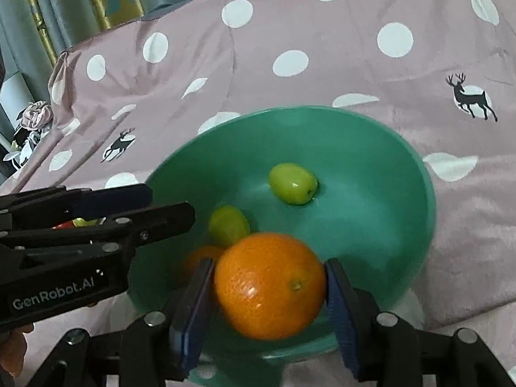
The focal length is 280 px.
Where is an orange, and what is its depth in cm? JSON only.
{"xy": [269, 278], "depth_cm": 9.4}
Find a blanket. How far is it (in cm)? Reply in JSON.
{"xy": [416, 33], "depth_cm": 38.5}
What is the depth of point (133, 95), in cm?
59.4
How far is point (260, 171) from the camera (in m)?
0.272
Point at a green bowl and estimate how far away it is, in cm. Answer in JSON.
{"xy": [371, 214], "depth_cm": 22.2}
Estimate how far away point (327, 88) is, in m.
0.417
